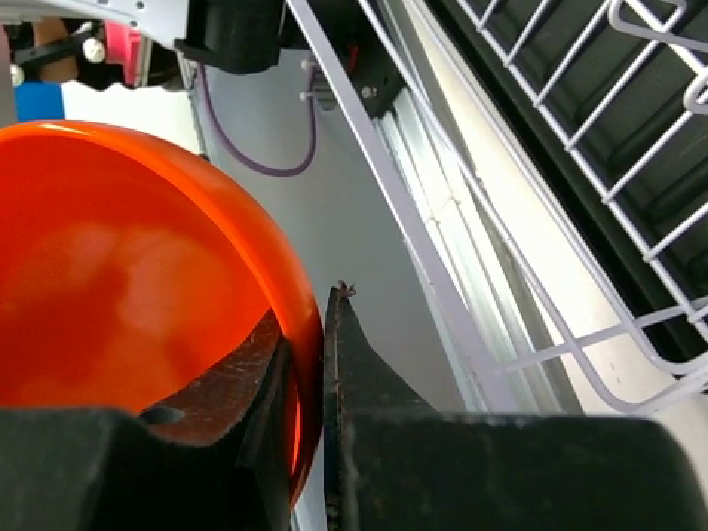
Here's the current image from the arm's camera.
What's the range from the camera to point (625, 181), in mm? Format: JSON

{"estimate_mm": 240}

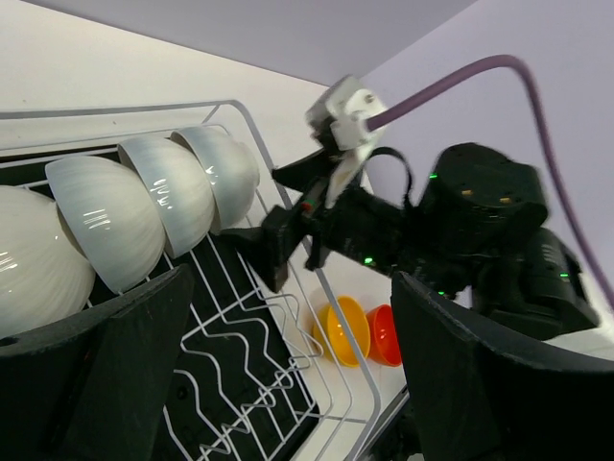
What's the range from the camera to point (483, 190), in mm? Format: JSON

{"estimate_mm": 213}

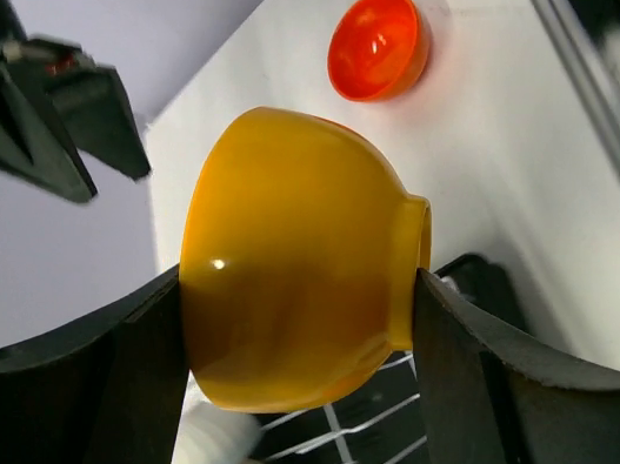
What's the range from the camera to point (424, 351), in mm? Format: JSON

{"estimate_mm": 122}

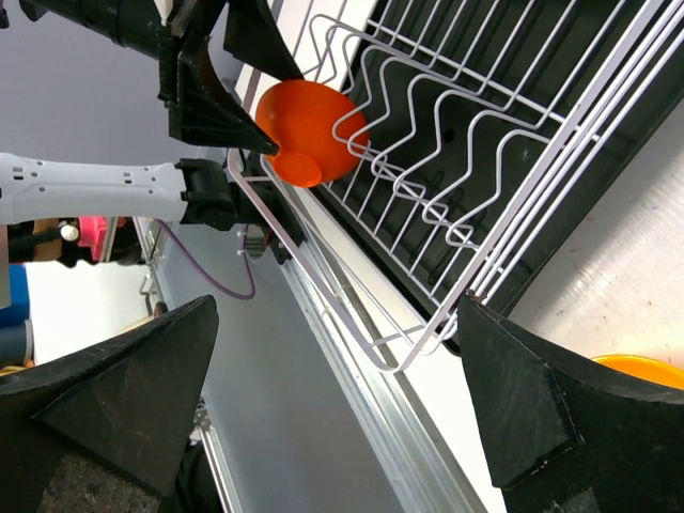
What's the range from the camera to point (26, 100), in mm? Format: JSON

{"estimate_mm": 655}

